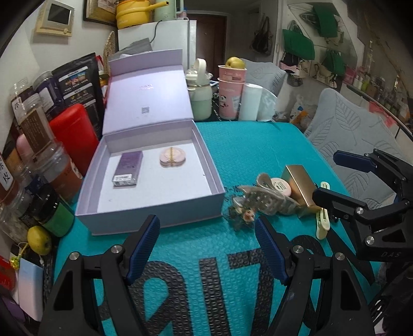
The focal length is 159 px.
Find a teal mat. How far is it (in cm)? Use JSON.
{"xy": [257, 145], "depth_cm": 38.1}
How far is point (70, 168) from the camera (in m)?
0.22
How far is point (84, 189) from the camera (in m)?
0.20
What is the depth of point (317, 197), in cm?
11.3
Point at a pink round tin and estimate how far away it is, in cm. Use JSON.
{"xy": [280, 184], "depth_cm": 26.5}
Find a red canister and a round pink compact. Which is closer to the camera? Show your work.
Red canister: pixel (74, 137), depth ≈ 23.5 cm
Round pink compact: pixel (172, 157), depth ≈ 31.8 cm
Compare the depths: 23.5 < 31.8
Answer: red canister
